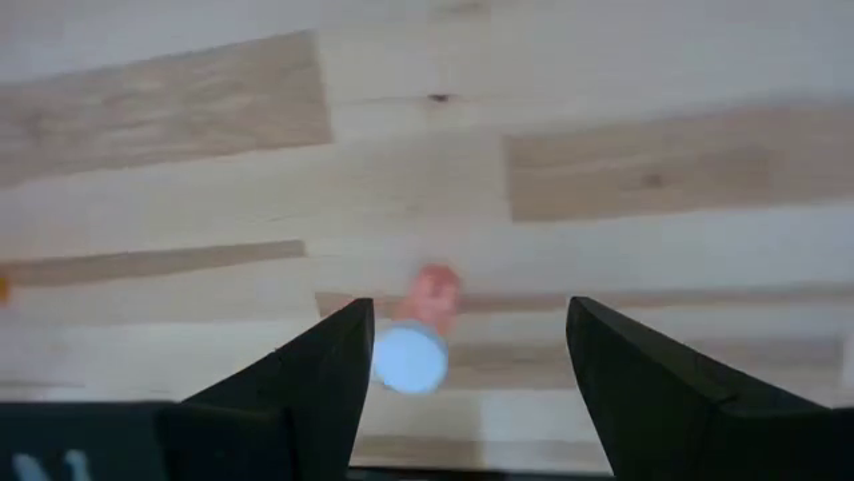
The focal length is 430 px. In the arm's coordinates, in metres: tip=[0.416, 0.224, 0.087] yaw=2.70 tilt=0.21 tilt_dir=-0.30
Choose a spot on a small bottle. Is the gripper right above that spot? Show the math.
Small bottle: at (410, 348)
Spot straight below the gripper: (496, 210)
Gap right in the picture ≈ -0.022 m
Gap up in the picture ≈ -0.029 m
Picture right, in the arm's axes = (cos(yaw), sin(yaw)) = (cos(2.70), sin(2.70)) = (-0.904, 0.427)
Picture up, in the arm's axes = (-sin(yaw), cos(yaw)) = (-0.427, -0.904)
Move = gap right · picture right + gap up · picture up = -0.022 · (-0.904, 0.427) + (-0.029) · (-0.427, -0.904) = (0.032, 0.017) m
Goal = tip + move = (0.416, 0.224) + (0.032, 0.017) = (0.448, 0.241) m
Length of the move = √(0.032² + 0.017²) = 0.036 m
Lined up (within 0.02 m)? 0.036 ≥ 0.02, so no
